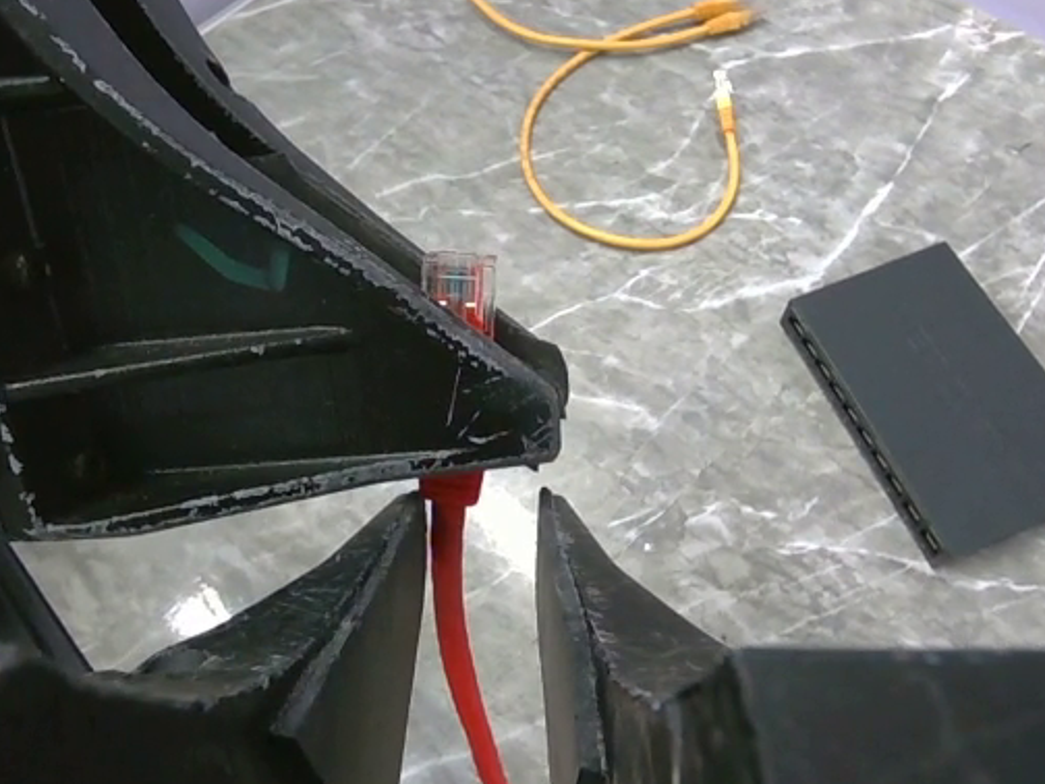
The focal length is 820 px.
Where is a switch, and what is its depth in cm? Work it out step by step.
Pixel: (958, 397)
Opposite edges: (870, 270), (1033, 527)
Apparent span = √((1033 - 870)² + (527 - 270)²) = 304 px
Physical span ≈ 15.8 cm
Depth = focal length × physical span / apparent span = 820 × 15.8 / 304 = 42.6 cm
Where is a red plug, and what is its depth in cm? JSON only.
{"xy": [465, 285], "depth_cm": 13.7}
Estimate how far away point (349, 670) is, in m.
0.084
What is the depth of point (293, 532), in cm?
44.8
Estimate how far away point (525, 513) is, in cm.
44.1
